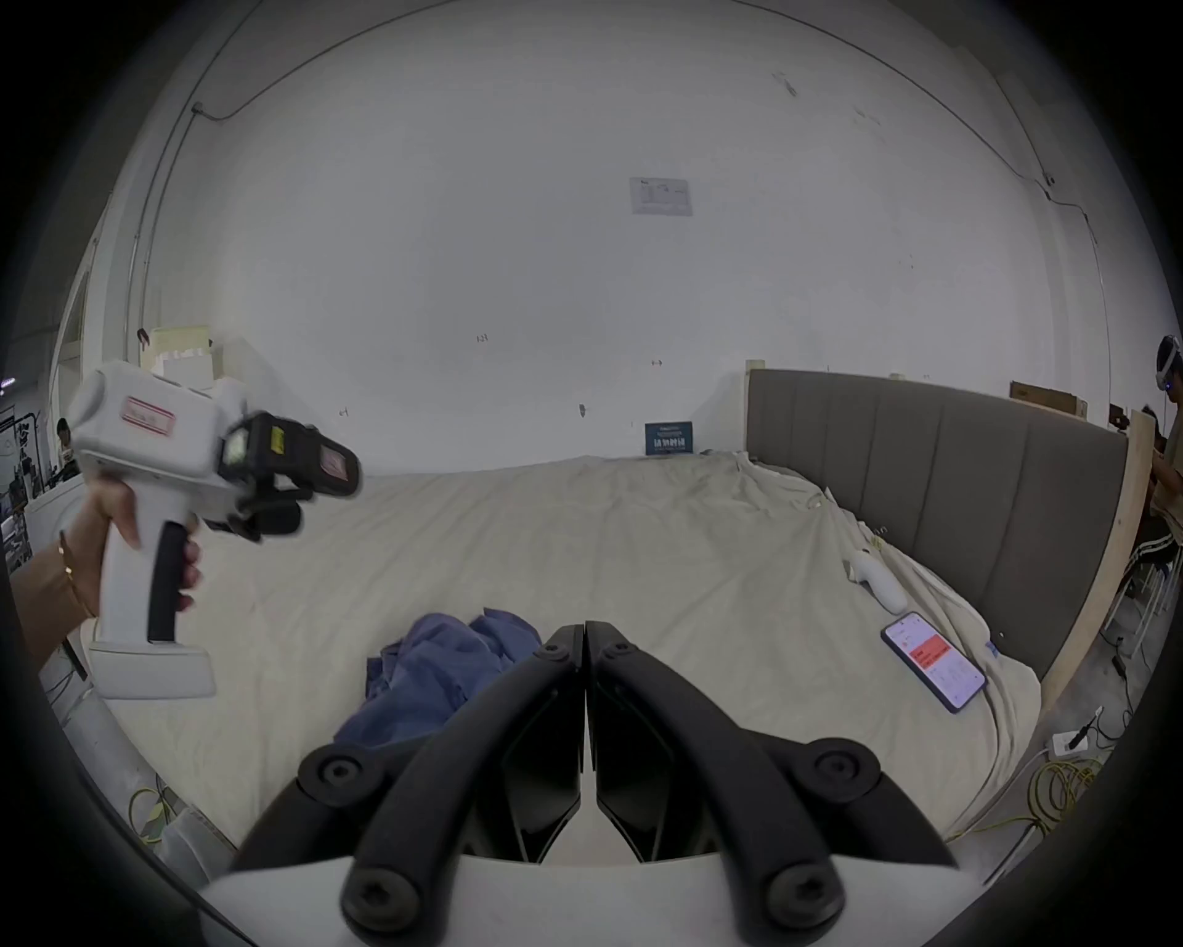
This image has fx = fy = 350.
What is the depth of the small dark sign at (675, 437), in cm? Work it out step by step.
True span ≈ 17.4 cm
Opposite edges: (646, 439), (692, 437)
Span in pixels = √((692 − 646)² + (439 − 437)²) = 46 px
Distance = focal length × true span ÷ span in pixels = 350 × 17.4 ÷ 46 = 132.4 cm
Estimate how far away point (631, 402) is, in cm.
121.3
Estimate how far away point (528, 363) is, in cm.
116.7
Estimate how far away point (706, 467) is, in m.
1.01
